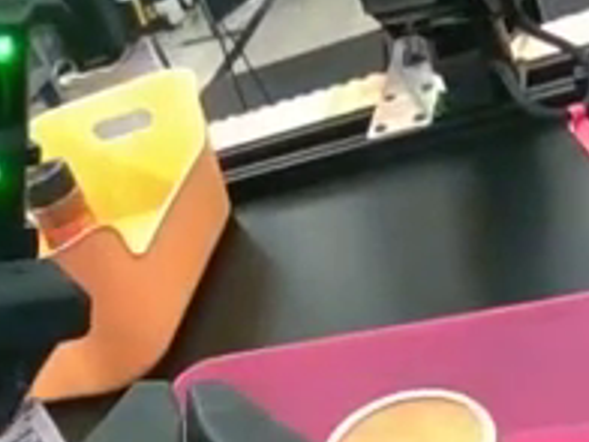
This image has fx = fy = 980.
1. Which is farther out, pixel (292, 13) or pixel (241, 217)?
Pixel (292, 13)
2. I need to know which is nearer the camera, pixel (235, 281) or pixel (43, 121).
Pixel (235, 281)
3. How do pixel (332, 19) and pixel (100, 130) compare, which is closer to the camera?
Pixel (100, 130)
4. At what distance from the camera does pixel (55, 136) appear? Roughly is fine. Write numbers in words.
Eighty-two centimetres
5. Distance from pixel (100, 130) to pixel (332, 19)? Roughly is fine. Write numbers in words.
Two hundred eighty-eight centimetres
